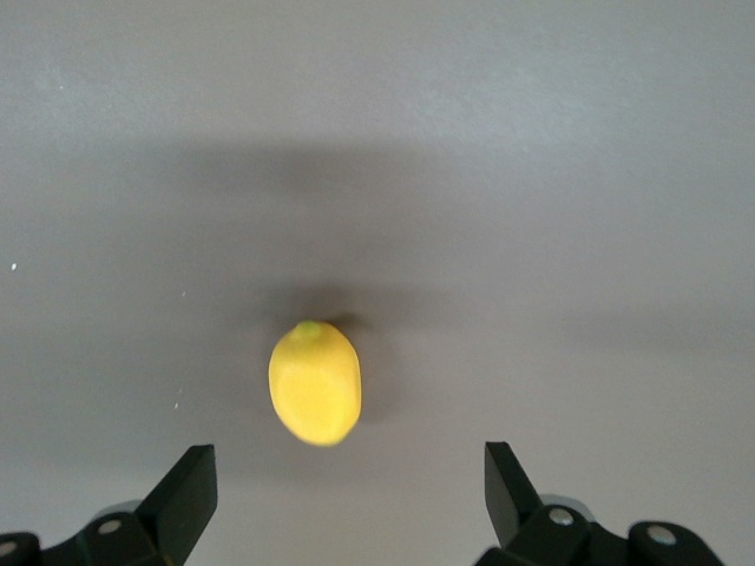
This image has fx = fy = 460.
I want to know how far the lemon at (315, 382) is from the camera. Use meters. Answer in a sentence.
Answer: In this image, the depth of the lemon at (315, 382) is roughly 0.296 meters.
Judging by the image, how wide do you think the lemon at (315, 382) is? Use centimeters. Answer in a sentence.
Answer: Width-wise, the lemon at (315, 382) comes in at 6.1 centimeters.
